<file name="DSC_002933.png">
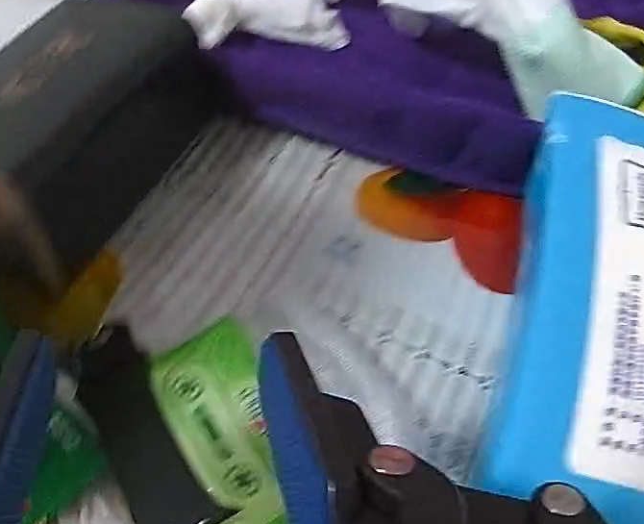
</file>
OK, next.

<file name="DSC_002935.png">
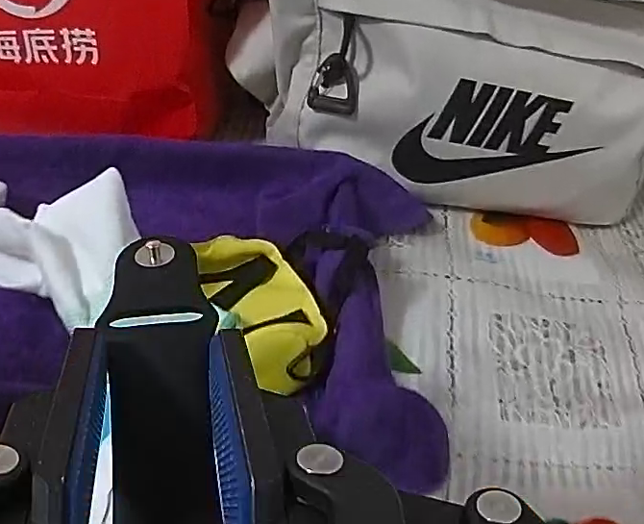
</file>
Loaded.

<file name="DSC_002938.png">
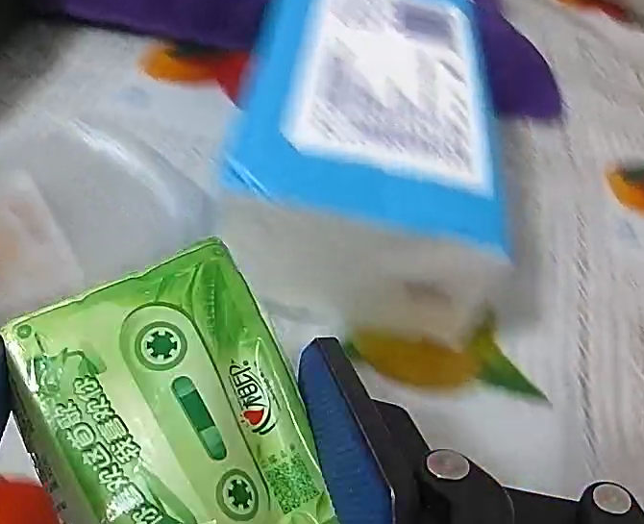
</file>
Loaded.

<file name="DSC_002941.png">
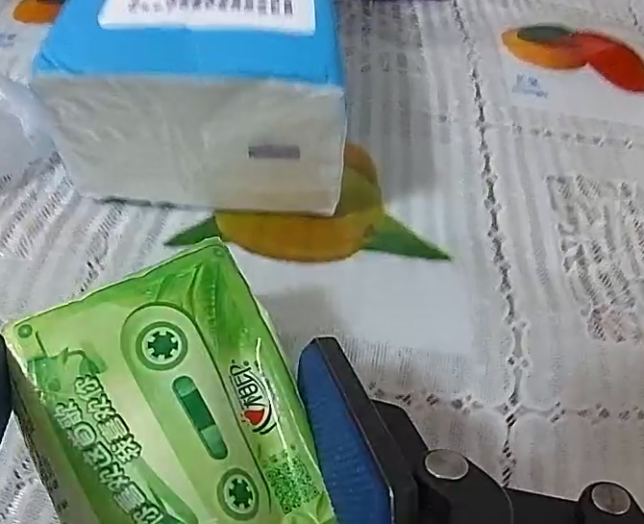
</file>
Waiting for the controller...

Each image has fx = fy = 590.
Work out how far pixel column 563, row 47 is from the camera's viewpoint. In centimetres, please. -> 26.9
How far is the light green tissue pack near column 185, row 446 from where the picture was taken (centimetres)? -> 10.3
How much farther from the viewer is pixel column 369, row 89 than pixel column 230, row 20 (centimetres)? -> 7.5
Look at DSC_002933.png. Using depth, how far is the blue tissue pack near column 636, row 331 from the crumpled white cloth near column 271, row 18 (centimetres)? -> 24.2
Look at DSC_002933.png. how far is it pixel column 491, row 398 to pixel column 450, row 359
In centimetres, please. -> 2.1
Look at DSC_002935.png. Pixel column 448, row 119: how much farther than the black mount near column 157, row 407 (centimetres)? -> 24.9
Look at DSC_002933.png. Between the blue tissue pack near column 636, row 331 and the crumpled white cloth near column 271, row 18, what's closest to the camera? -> blue tissue pack
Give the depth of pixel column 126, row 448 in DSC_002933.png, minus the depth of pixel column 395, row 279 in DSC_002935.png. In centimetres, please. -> -20.4
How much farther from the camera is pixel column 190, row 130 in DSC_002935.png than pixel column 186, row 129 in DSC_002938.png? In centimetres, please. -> 15.2
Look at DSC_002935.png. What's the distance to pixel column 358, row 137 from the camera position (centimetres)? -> 37.9
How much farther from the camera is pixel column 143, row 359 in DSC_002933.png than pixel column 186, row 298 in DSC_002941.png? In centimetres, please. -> 5.6
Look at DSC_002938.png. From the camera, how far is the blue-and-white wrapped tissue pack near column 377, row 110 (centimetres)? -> 18.8
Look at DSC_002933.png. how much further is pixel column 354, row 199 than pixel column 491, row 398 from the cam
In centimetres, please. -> 5.0
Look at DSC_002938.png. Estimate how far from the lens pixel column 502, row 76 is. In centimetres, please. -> 29.2
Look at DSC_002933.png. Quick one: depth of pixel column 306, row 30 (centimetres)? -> 30.1
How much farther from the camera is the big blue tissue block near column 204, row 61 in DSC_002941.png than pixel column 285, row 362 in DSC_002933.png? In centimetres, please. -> 3.6
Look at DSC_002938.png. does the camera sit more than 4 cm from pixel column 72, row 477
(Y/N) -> Y
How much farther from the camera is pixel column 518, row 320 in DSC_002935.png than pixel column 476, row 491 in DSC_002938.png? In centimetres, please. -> 26.5
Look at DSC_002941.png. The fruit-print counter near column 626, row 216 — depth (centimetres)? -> 20.5
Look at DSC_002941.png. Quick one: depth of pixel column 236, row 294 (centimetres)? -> 12.3
